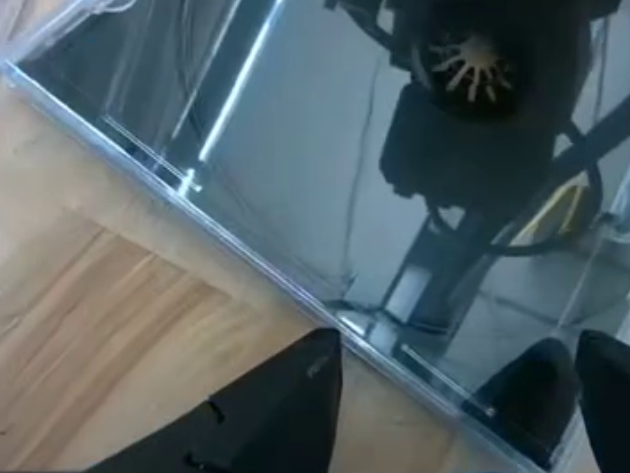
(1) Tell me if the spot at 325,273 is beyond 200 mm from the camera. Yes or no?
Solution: no
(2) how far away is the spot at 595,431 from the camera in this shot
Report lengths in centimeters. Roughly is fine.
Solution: approx. 9 cm
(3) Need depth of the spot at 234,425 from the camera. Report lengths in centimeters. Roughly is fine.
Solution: approx. 7 cm
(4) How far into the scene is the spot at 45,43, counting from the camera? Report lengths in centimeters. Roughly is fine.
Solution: approx. 12 cm
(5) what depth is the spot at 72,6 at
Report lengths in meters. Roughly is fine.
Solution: approx. 0.12 m
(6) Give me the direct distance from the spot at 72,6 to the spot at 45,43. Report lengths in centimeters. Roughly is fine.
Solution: approx. 1 cm
